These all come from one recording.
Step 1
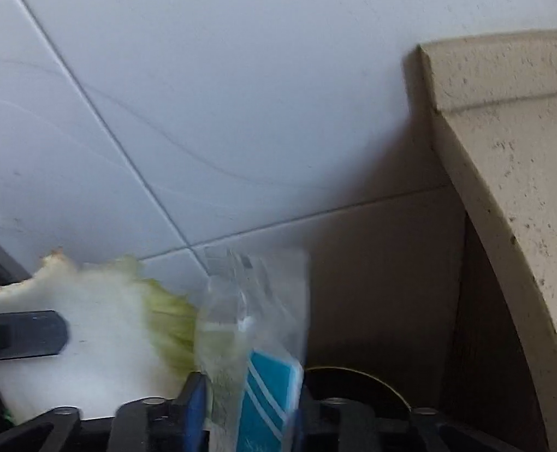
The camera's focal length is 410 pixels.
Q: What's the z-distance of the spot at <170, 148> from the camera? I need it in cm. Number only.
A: 24.8
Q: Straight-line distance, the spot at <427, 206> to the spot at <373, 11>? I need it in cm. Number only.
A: 14.7
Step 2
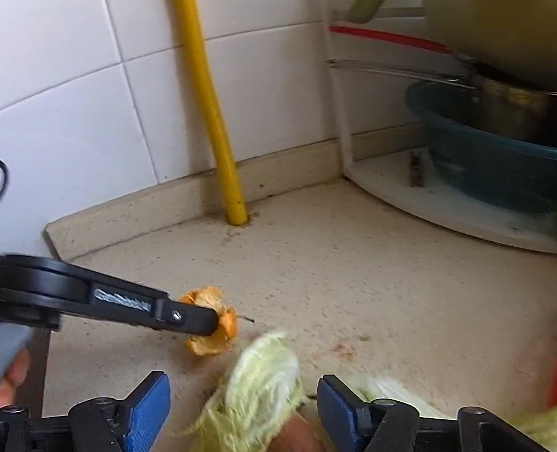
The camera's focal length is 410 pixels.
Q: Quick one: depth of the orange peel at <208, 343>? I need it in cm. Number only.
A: 23.7
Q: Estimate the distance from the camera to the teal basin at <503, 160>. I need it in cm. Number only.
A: 29.9
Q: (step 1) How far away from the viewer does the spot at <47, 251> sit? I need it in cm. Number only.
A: 30.2
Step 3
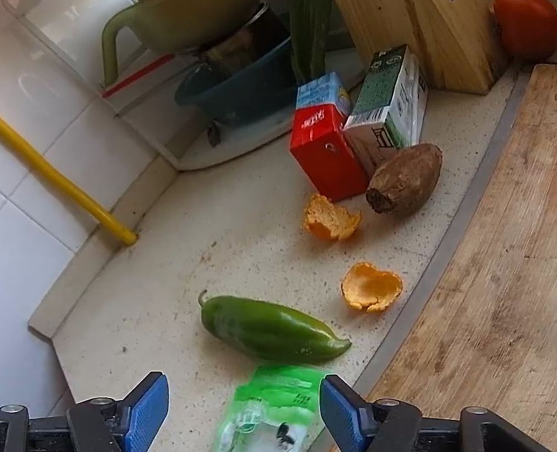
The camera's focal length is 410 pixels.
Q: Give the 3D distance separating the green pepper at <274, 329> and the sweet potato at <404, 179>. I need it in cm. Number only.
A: 13.3
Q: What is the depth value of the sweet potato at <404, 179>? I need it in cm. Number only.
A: 26.9
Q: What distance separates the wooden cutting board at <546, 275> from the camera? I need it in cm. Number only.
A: 18.2
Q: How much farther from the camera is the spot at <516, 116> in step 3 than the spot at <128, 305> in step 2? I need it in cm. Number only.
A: 9.4
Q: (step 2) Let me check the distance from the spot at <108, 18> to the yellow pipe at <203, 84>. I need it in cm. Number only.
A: 10.8
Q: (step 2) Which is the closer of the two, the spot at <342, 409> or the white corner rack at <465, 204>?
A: spot at <342, 409>
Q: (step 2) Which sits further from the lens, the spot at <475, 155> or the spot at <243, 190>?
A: spot at <243, 190>
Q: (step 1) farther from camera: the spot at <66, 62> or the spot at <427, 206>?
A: spot at <427, 206>
